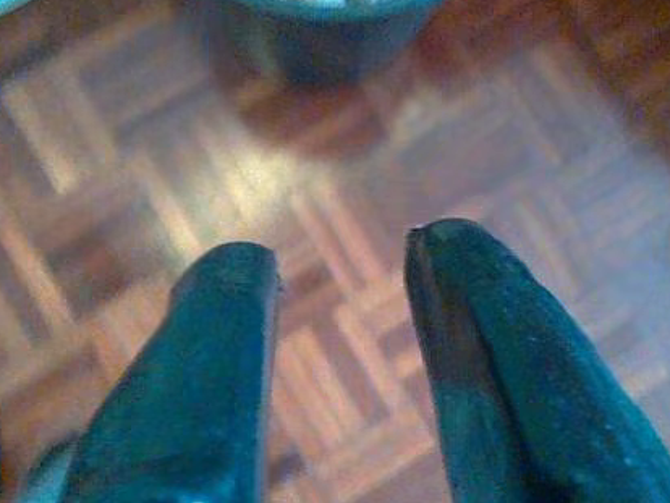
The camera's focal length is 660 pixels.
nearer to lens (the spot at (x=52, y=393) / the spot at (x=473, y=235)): spot at (x=473, y=235)
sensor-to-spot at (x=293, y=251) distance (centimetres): 68.3
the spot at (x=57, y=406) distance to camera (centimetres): 67.3
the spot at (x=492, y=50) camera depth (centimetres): 69.5
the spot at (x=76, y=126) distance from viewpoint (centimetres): 67.6
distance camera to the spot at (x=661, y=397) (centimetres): 70.3
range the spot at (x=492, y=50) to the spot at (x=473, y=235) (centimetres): 65.5
